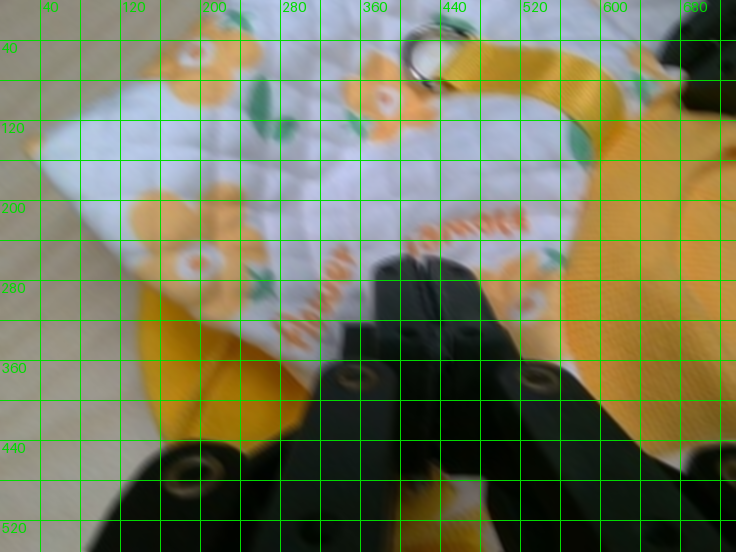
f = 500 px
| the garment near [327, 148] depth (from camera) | 117 mm |
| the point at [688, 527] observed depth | 45 mm |
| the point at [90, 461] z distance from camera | 114 mm |
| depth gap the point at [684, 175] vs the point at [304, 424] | 52 mm |
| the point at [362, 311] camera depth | 100 mm |
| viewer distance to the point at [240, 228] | 101 mm |
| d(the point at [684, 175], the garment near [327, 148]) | 82 mm |
